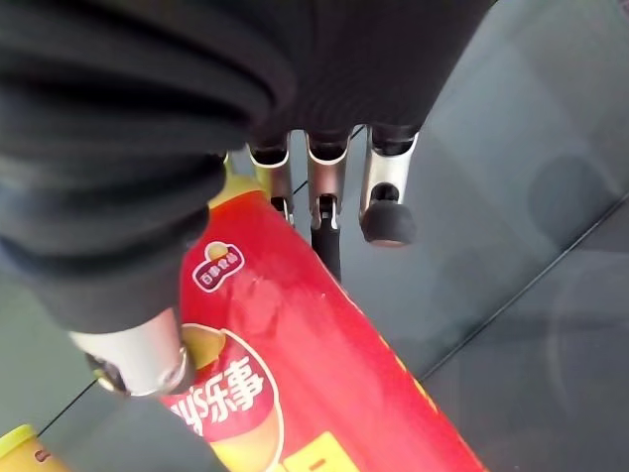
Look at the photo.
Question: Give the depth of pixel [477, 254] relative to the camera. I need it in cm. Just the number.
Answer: 32.1

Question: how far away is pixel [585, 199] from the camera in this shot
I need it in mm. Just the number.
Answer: 329

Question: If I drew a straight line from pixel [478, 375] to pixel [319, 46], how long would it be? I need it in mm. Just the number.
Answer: 316

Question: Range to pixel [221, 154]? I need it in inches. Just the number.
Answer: 2.8

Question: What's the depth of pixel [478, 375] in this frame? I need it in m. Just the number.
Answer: 0.289

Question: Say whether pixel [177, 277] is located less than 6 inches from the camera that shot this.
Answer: yes

